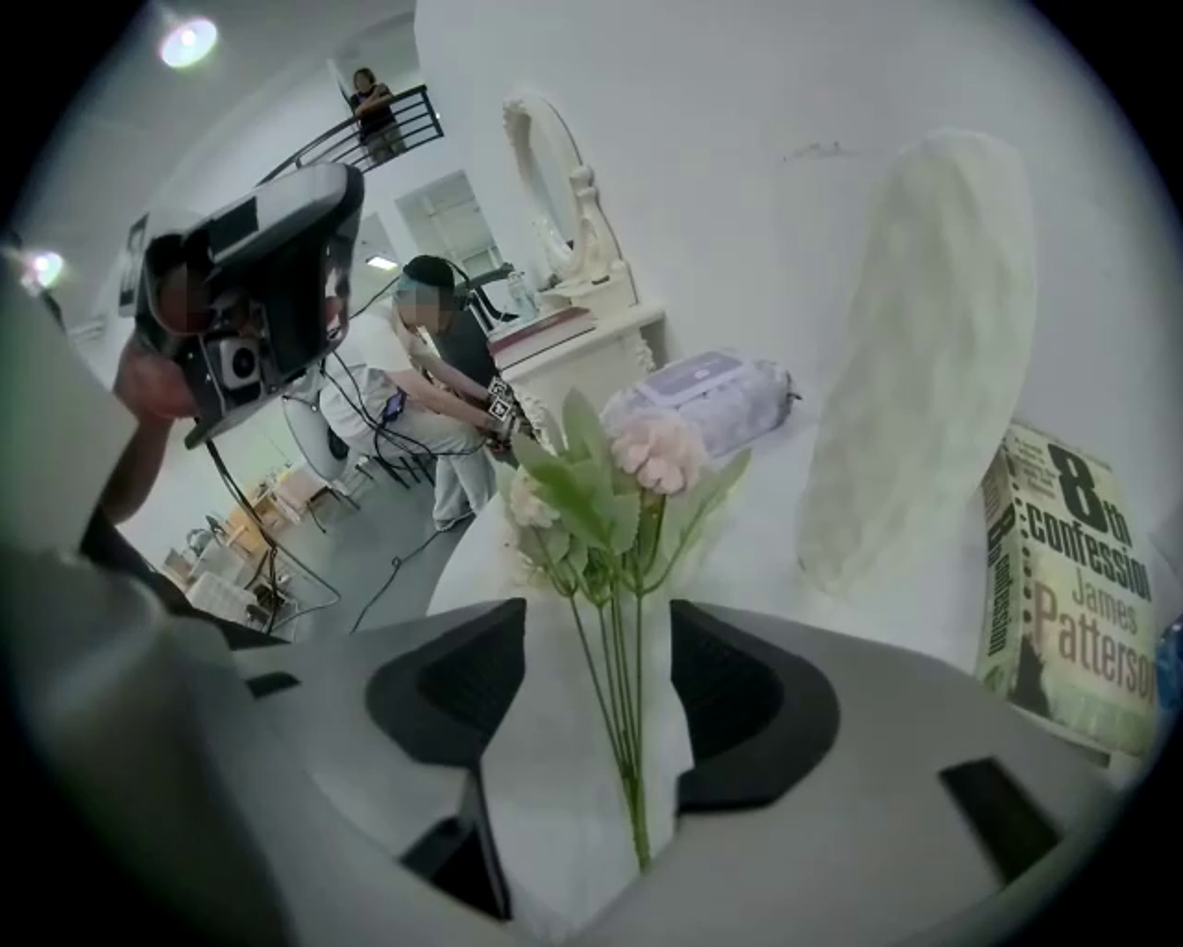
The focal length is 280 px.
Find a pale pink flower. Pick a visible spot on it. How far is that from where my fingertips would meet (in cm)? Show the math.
Where the fingertips would meet: at (578, 596), depth: about 10.7 cm
Pale pink flower: at (658, 448), depth: about 11.0 cm
Ahead = object depth - fingertip depth = 11.0 - 10.7 = 0.3 cm
Right of the fingertips: about 3.2 cm
Down from the fingertips: about -6.0 cm
Straight-line distance = sqrt(ahead^2 + right^2 + down^2) = sqrt(0.3^2 + 3.2^2 + (-6.0)^2) = 6.8 cm
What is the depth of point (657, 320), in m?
0.732
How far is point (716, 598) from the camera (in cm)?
15.3
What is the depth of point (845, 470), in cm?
10.6
